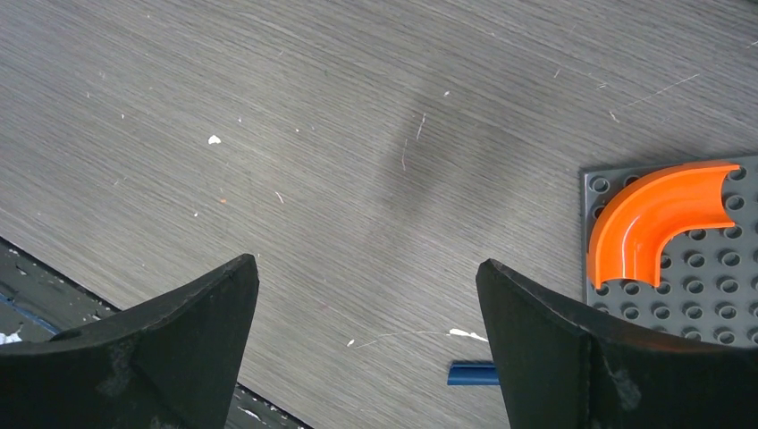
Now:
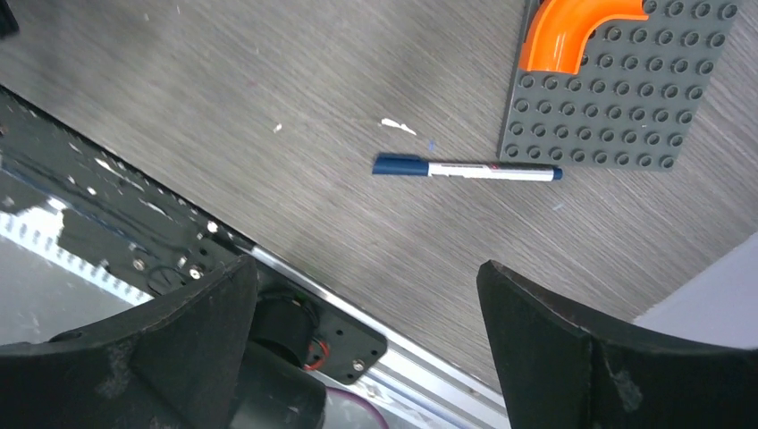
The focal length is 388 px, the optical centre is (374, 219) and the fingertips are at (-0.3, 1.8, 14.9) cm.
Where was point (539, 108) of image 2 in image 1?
[623, 313]
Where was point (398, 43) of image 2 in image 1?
[453, 261]
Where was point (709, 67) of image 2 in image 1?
out of view
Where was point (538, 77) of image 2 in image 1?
[614, 285]
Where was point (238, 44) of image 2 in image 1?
[307, 276]
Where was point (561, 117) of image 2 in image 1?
[655, 321]
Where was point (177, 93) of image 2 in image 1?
[262, 318]
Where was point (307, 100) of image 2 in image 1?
[374, 317]
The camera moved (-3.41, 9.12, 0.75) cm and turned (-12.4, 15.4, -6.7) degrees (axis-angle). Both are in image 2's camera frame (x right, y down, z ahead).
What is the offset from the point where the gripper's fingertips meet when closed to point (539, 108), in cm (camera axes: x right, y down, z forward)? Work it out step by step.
Same point in image 1: (623, 313)
Lens distortion: small
Corrected for the turn = (623, 313) rotated by (12.4, -15.4, 6.7) degrees = (484, 240)
Parallax in y = 240 − 108 = 132 px
Pixels from centre = 240 − 219 = 21 px
Depth = (focal length × move down − pixels from centre × move ahead) / parallax = (388 × 9.12 − 21 × 0.75) / 132 = (3538.56 − 15.75) / 132 = 3522.81 / 132 = 26.7 cm
Right of the camera ≈ 11.5 cm
Down from the camera ≈ -7.7 cm
From the fingertips = (right, down, depth) − fingertips = (11.5, -7.7, 26.7) − (-0.3, 1.8, 14.9) = (11.8, -9.5, 11.8) cm
Between the fingers? no
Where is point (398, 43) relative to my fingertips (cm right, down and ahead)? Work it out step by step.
Same point in image 1: (453, 261)
Lens distortion: small
Corrected for the turn = (453, 261) rotated by (12.4, -15.4, 6.7) degrees = (347, 179)
Parallax in y = 179 − 43 = 136 px
Pixels from centre = 179 − 219 = -40 px
Depth = (focal length × move down − pixels from centre × move ahead) / parallax = (388 × 9.12 − (-40) × 0.75) / 136 = (3538.56 − (-30)) / 136 = 3568.56 / 136 = 26.2 cm
Right of the camera = (x − centre x) × depth / focal length = (398 − 374) × 26.2 / 388 = 1.6 cm
Down from the camera = (y − centre y) × depth / focal length = (43 − 219) × 26.2 / 388 = -11.9 cm
From the fingertips = (right, down, depth) − fingertips = (1.6, -11.9, 26.2) − (-0.3, 1.8, 14.9) = (1.9, -13.7, 11.3) cm
Between the fingers? no
